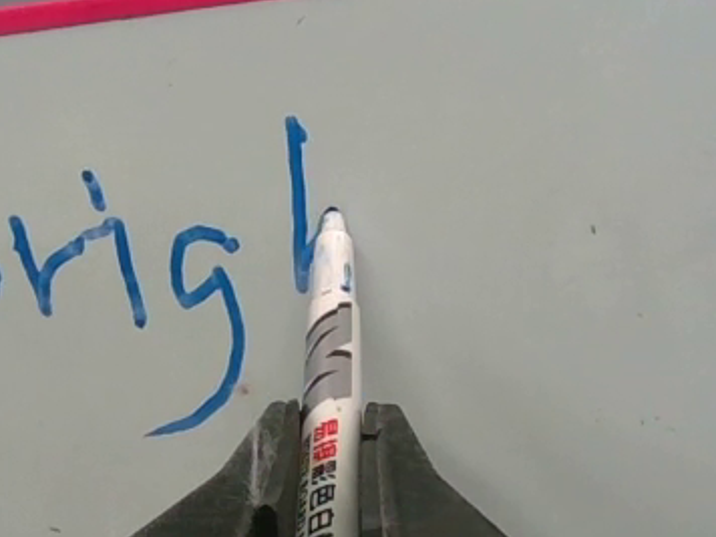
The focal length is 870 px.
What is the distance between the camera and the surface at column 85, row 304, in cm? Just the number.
19.9

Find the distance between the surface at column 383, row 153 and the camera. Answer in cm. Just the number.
18.2

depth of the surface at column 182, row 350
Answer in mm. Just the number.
199

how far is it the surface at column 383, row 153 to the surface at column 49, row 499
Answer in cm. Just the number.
11.9

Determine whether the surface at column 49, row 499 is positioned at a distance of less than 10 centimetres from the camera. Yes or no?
No.

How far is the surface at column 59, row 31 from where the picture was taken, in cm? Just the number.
18.5

